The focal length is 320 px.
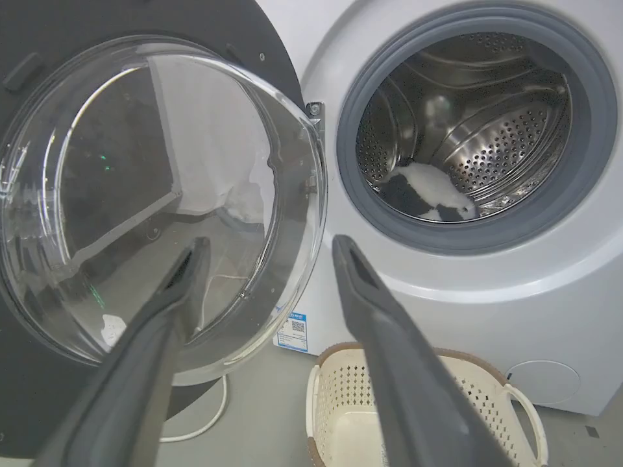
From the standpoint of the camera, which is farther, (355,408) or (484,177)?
(484,177)

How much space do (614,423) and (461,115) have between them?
0.68 m

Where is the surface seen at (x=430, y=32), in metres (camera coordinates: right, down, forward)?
(0.147, -0.249, 0.395)

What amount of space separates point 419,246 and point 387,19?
1.097ft

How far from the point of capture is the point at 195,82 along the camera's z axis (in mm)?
241

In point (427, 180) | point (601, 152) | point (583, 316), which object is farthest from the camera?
point (427, 180)

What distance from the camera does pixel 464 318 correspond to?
55.7 centimetres

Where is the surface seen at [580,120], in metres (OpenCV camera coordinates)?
(0.336, -0.142, 0.414)

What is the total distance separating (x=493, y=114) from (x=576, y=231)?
374 mm

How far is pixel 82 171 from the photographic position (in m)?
0.20

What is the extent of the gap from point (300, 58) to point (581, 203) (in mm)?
429

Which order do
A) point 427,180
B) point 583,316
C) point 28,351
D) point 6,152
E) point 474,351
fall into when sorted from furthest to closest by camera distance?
point 427,180, point 474,351, point 583,316, point 28,351, point 6,152

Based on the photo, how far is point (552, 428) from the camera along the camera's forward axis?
600 mm

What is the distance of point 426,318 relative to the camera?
57.6cm

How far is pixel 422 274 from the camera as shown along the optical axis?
559 millimetres

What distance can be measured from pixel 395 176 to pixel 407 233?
0.21m

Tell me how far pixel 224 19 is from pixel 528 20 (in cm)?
34.4

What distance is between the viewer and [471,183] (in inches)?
30.27

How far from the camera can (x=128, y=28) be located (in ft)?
0.68

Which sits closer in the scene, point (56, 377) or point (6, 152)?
point (6, 152)

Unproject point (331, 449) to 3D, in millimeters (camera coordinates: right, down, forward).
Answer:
(34, 380, 559)

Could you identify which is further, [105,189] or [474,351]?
[474,351]

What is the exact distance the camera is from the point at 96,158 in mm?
207
